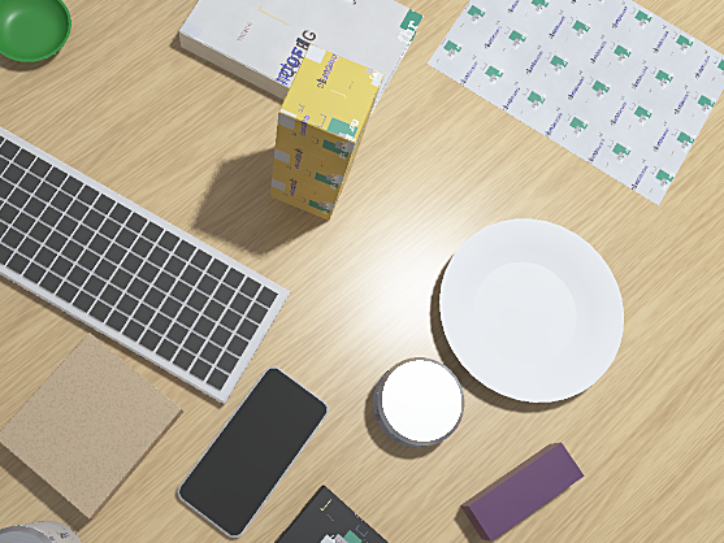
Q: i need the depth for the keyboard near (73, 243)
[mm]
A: 778 mm
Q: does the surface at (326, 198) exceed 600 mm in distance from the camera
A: yep
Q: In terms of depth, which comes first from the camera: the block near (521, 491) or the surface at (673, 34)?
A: the block near (521, 491)
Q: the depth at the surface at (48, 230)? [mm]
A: 778 mm
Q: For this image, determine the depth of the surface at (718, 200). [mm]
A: 914 mm
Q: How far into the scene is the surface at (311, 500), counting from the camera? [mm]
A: 740 mm
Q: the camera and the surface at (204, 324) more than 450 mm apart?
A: yep
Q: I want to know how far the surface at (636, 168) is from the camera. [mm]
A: 909 mm
